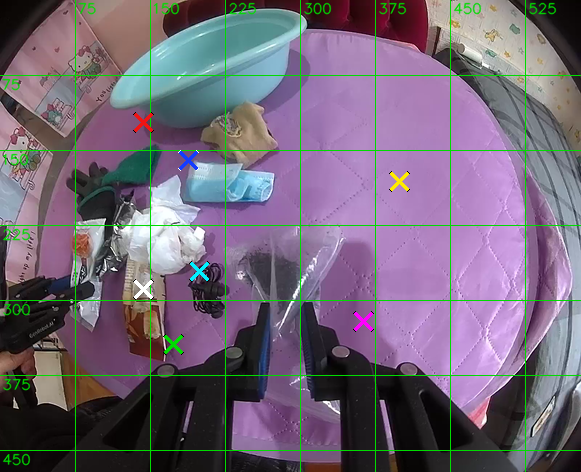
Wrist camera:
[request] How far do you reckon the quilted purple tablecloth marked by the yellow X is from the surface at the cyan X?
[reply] Around 7.7in, point to point.
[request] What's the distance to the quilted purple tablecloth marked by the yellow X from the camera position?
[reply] Depth: 7.0in.
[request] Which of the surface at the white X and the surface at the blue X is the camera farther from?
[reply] That's the surface at the blue X.
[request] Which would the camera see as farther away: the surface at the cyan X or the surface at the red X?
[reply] It would be the surface at the red X.
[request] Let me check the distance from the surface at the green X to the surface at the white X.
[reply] Around 2.3in, point to point.
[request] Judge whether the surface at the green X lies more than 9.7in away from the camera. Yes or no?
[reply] No.
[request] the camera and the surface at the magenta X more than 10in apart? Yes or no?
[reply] No.
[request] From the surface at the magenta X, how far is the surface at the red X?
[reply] About 16.4in.
